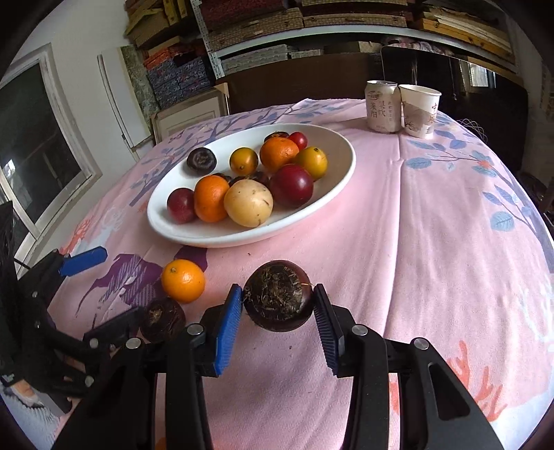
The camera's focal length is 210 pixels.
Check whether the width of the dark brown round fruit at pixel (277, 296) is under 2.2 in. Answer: yes
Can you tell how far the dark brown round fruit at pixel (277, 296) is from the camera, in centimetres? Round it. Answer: 10 cm
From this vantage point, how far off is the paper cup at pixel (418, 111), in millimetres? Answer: 234 mm
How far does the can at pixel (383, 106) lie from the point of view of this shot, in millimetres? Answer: 268 mm
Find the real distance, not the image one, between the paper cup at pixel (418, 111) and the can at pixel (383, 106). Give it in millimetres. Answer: 61 mm
